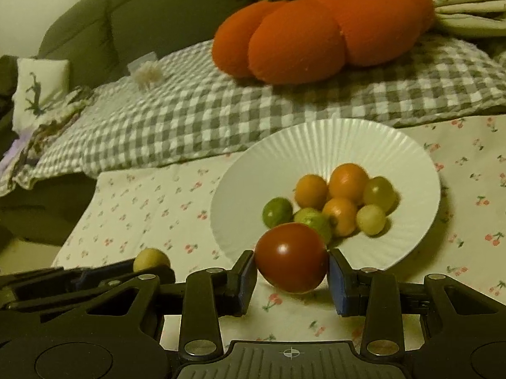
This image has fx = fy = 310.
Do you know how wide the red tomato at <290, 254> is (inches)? 1.2 in
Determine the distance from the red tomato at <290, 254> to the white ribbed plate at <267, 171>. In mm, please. 220 mm
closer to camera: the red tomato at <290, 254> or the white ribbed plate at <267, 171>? the red tomato
